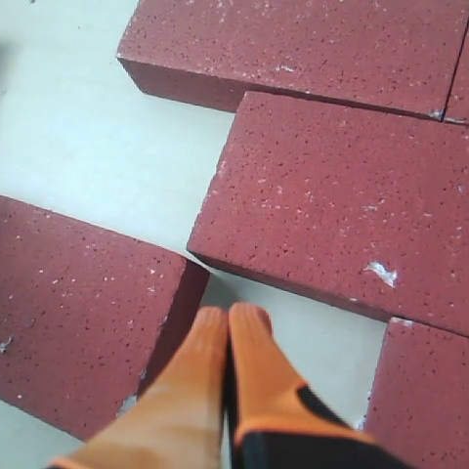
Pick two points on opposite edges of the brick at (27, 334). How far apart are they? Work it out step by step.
True size ≈ 11.7 cm
Edge pixels: (6, 400), (67, 218)
Apparent size = √((67 − 6)² + (400 − 218)²) = 192 px
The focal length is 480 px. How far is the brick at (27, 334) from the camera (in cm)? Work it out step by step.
Depth = focal length × true size / apparent size = 480 × 11.7 / 192 = 29.2 cm
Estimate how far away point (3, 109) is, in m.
0.434
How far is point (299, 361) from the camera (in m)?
0.309
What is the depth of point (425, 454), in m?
0.235
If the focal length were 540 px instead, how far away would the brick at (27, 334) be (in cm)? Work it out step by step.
Depth = focal length × true size / apparent size = 540 × 11.7 / 192 = 32.9 cm
